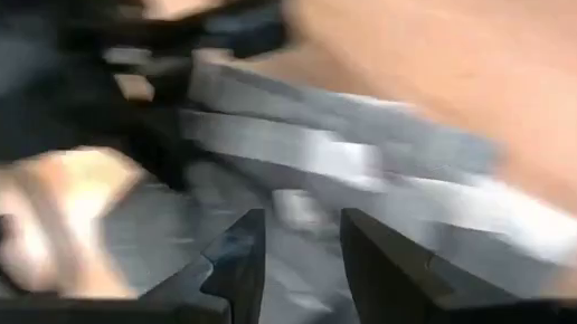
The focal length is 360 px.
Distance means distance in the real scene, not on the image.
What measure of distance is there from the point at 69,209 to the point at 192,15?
0.223 m

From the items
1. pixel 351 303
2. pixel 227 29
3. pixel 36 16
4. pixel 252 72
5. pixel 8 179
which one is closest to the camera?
pixel 36 16

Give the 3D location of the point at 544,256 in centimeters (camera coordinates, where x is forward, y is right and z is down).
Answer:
(15.3, 10.5, 3.9)

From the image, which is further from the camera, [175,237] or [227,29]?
[175,237]

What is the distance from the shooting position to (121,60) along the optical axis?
0.120 meters

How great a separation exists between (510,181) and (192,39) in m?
0.152

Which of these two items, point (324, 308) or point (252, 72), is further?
point (252, 72)

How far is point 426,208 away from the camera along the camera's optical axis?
0.178m

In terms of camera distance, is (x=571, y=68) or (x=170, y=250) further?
(x=170, y=250)

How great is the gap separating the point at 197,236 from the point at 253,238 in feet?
0.515

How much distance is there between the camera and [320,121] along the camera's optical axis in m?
0.207

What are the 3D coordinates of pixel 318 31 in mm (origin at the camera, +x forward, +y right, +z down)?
(223, 18, -79)

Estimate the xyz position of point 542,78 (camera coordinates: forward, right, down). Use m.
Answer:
(0.166, 0.112, -0.037)

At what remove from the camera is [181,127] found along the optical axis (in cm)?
19.1

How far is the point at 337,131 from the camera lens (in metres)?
0.203

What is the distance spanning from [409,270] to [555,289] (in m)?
0.117

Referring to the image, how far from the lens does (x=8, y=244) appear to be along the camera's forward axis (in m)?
0.322

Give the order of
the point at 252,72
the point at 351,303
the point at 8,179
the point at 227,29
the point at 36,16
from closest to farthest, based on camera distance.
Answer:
the point at 36,16 → the point at 227,29 → the point at 351,303 → the point at 252,72 → the point at 8,179

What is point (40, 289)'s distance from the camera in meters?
0.288

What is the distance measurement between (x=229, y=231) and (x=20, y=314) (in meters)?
0.059

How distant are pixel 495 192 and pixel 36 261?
1.130 ft

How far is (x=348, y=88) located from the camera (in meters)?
0.206

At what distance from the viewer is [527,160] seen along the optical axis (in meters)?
0.162
